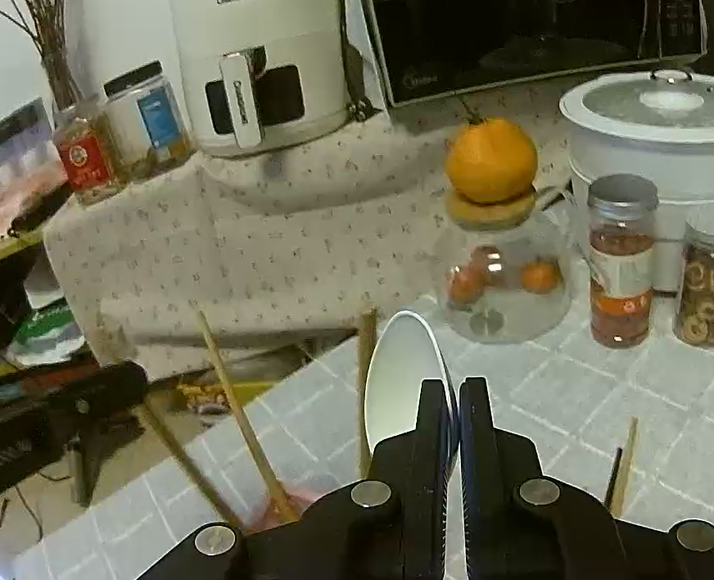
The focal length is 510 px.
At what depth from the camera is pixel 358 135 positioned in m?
0.640

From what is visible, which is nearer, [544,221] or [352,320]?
[544,221]

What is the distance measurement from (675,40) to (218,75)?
0.606 m

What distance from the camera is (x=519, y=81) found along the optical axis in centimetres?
55.5

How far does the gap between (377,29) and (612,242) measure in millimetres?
352

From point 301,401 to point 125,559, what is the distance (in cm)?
22.8

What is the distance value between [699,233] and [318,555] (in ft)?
1.259

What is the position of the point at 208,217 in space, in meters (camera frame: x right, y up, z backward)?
(-0.210, 0.097, -0.680)

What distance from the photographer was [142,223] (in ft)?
2.231

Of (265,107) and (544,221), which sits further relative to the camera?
(265,107)

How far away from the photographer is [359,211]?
2.254 ft

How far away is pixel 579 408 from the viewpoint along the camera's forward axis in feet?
1.208

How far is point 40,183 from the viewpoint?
778mm

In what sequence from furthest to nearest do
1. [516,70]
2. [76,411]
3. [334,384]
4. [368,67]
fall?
[368,67] > [516,70] > [334,384] > [76,411]

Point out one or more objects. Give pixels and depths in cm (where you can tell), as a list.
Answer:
- glass jar [507,287]
- white spoon [404,369]
- white cooker [675,148]: 33.7 cm

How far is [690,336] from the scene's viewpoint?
14.72 inches

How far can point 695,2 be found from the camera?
475mm

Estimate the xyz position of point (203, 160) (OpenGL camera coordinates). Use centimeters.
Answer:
(-21.8, 17.3, -66.3)
